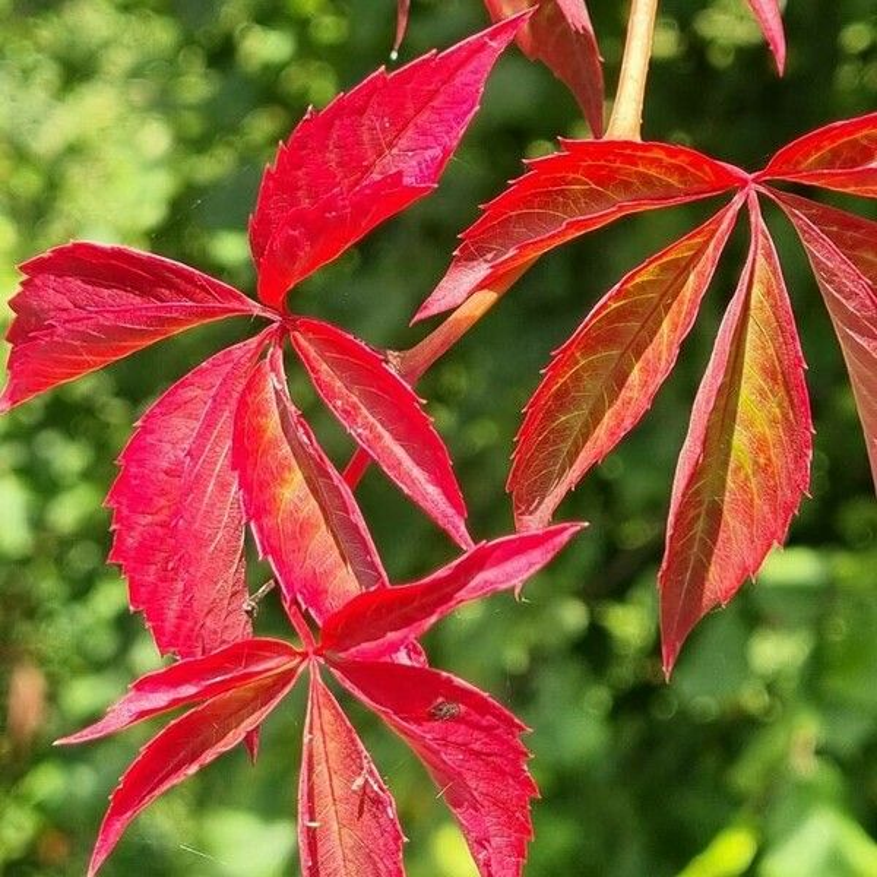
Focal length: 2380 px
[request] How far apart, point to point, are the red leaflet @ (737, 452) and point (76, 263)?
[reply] Estimated: 12.9 cm.
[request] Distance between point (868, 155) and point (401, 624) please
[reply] Straight line: 12.4 cm.
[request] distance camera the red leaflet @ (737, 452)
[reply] 44.9 cm, roughly.
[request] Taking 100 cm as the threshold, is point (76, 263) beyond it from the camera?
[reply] No.
